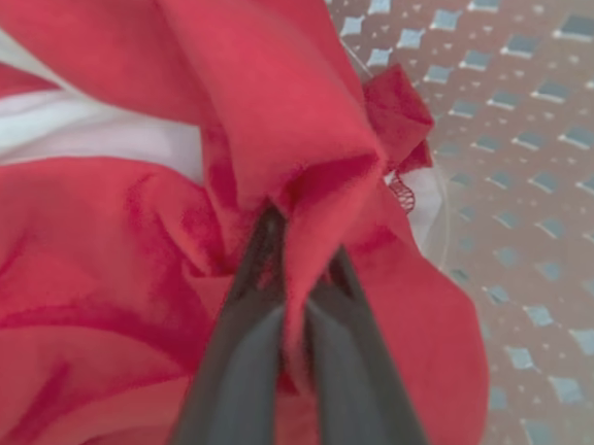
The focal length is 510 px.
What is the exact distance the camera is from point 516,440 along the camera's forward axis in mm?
124

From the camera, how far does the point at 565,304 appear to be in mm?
117

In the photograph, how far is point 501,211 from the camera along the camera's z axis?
132 millimetres

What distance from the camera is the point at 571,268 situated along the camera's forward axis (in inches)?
4.56

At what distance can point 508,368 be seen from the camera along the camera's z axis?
12.7cm

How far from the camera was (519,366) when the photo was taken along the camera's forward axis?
0.407 ft

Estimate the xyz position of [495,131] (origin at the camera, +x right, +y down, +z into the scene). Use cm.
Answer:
(5.0, -2.3, 12.3)

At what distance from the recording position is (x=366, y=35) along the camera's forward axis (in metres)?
0.13

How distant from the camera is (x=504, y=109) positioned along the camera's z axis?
0.12 meters

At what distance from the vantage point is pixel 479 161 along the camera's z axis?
13.4cm
